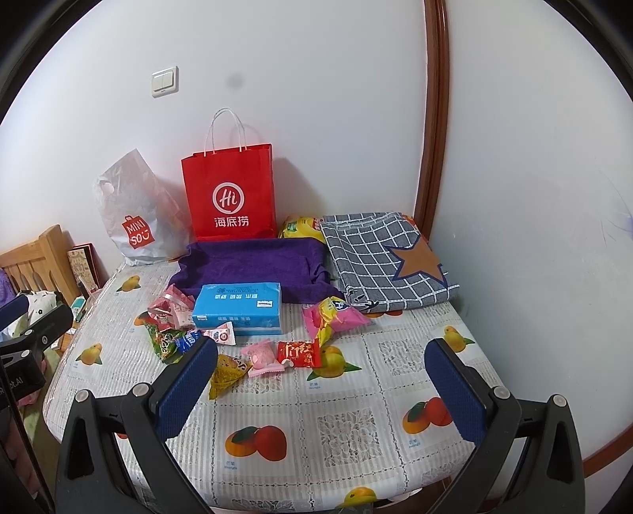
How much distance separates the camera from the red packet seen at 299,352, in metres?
0.360 meters

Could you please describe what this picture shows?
The picture shows a table with a fruit-patterned cover against a white wall, holding shopping bags, folded cloths, a blue box and several colourful snack packets, with black gripper parts visible at the edges.

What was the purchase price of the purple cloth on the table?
The price of the purple cloth cannot be determined from the photo.

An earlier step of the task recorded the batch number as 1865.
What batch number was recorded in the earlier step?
The recorded batch number was 1865.

